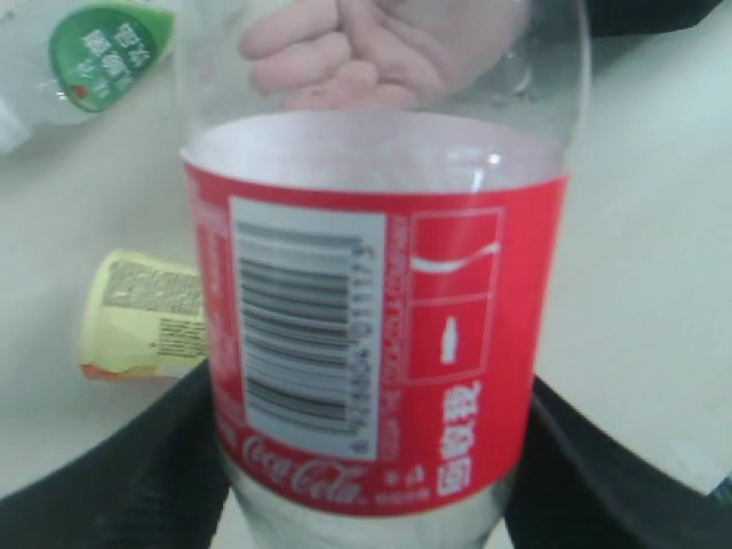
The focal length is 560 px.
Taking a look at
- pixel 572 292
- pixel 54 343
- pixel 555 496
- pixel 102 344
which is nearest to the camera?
pixel 555 496

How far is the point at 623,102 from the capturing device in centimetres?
38.0

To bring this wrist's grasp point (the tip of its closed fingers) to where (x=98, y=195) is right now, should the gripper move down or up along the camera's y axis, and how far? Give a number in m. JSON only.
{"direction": "up", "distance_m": 0.062}

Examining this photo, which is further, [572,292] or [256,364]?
[572,292]

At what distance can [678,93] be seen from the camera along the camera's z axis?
1.272ft

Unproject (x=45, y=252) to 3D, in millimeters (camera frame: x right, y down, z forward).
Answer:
(-175, 2, 313)

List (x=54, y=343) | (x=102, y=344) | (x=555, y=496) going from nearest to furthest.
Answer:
(x=555, y=496)
(x=102, y=344)
(x=54, y=343)

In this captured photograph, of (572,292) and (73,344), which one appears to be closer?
(73,344)

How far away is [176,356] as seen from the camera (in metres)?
0.26

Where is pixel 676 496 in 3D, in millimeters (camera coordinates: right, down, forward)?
(38, 30, 69)

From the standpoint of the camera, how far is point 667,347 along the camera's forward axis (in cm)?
36.5

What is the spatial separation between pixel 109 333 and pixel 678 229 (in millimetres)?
348

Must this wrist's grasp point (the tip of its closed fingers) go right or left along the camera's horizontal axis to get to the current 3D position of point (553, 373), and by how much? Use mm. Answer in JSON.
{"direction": "right", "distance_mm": 116}

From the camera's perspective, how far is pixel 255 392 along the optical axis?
0.08 meters

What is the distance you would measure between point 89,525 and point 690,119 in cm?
42.8

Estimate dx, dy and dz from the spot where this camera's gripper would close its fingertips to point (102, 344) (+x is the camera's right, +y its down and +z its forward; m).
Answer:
(-0.118, 0.011, 0.133)

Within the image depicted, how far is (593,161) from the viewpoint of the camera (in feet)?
1.22

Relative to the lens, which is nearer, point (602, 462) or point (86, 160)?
point (602, 462)

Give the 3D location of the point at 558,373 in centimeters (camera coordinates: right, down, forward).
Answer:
(12.1, 7.7, 35.2)

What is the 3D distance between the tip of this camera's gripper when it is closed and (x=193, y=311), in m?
0.16

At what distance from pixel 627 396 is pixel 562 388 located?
44mm

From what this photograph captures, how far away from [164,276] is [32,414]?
0.12 meters

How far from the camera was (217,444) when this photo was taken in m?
0.08

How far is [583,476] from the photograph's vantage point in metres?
0.07

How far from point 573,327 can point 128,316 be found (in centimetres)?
25.9

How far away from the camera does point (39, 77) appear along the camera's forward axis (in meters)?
0.27

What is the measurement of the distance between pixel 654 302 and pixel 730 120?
0.14 meters
